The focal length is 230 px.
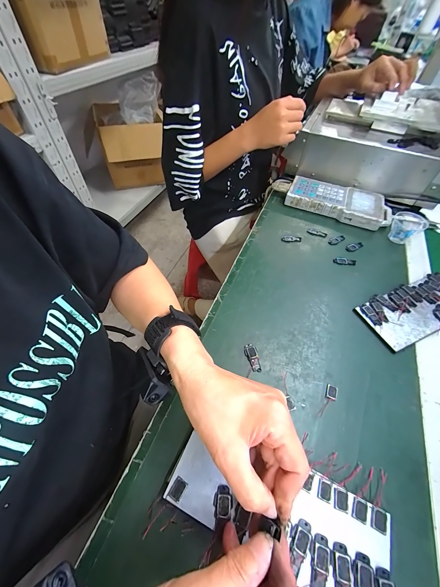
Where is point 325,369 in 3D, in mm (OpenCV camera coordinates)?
(145, 104, 319)

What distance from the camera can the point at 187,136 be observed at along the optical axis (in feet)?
1.702

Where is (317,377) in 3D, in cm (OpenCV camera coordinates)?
(13.1, 11.2, 31.2)

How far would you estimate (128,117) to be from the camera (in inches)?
45.50

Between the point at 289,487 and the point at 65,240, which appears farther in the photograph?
the point at 65,240

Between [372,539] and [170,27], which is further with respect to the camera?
[170,27]

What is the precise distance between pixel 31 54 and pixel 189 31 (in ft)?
1.860

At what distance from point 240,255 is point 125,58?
1.089 meters

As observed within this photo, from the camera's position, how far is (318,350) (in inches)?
13.21

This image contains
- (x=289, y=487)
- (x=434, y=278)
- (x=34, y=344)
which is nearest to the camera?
(x=289, y=487)

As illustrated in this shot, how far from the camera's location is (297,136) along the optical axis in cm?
52.3

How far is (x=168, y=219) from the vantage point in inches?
63.08

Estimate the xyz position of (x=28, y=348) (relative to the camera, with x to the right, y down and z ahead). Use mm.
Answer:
(-157, 45, 189)

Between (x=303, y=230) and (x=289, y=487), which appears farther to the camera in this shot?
(x=303, y=230)

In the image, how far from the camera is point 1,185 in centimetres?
16.4

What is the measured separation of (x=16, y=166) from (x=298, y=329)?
1.171 feet

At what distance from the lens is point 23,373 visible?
0.188m

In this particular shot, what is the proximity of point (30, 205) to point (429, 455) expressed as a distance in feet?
1.538

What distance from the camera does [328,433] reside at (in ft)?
0.902

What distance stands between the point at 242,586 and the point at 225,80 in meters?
0.726

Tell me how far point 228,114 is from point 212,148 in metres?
0.081

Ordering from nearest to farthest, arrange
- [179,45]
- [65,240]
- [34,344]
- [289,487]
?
[289,487] → [34,344] → [65,240] → [179,45]

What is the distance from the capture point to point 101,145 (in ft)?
3.779
